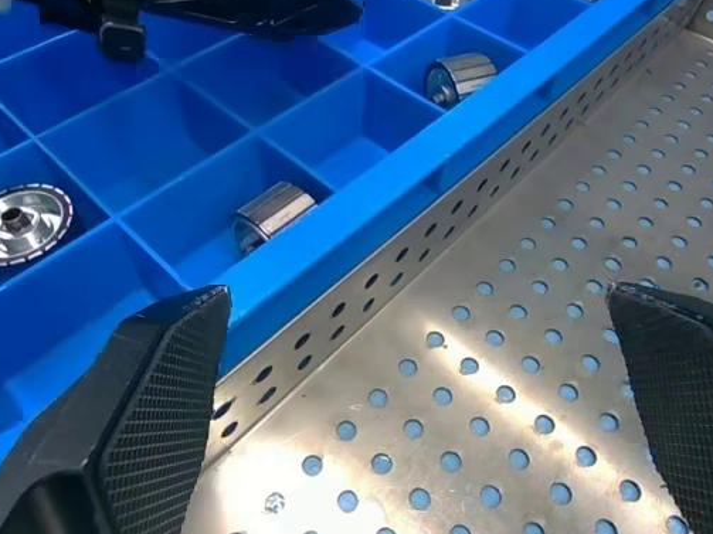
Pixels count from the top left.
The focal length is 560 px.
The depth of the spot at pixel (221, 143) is 22.6 centimeters.
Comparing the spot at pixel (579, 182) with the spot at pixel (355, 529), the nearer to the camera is the spot at pixel (355, 529).
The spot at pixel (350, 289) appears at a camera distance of 17.8 centimeters.
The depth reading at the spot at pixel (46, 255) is 18.1 centimeters.
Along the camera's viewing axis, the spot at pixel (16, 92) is 22.4 centimeters out.
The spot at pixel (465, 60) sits 23.7 centimeters from the camera.
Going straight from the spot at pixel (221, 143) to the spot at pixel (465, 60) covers 11.0 centimeters.
